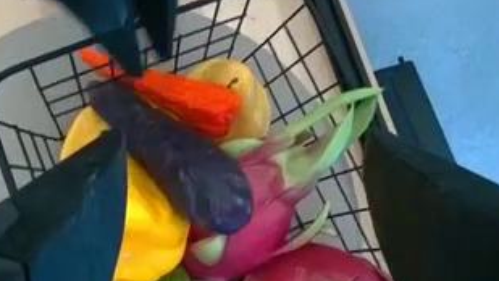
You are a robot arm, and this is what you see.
**How wide is the dark purple eggplant near (x=197, y=175), so I know how far to open the claw?
[1] 3.8 centimeters
[2] 0.6 centimeters
[3] 2.0 centimeters
[4] 1.1 centimeters**
[1] 3.8 centimeters

**camera to the yellow pepper near (x=155, y=236) distance pls
[1] 44.8 centimeters
[2] 30.0 centimeters
[3] 66.8 centimeters**
[2] 30.0 centimeters

**What's the length of the vector from the carrot near (x=202, y=102) to the yellow pepper near (x=155, y=236)?
[1] 9.4 centimeters
[2] 20.6 centimeters**
[1] 9.4 centimeters

**Along the viewing direction, how far away is the dark purple eggplant near (x=197, y=175)?
[1] 16.4 centimeters
[2] 29.1 centimeters**
[2] 29.1 centimeters

